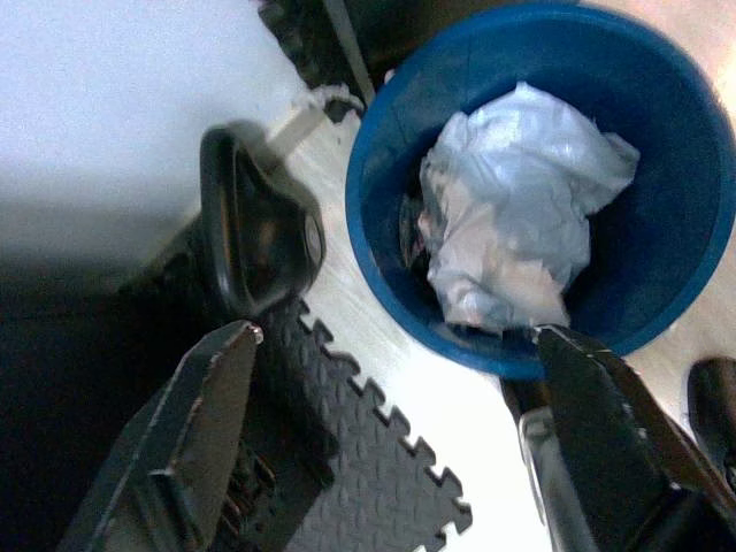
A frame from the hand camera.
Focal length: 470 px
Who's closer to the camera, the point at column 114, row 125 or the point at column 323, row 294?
the point at column 114, row 125
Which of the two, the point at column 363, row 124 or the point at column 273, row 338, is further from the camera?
the point at column 273, row 338
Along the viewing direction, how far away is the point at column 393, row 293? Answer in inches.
about 16.9 inches
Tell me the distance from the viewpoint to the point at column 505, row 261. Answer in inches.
about 19.5 inches
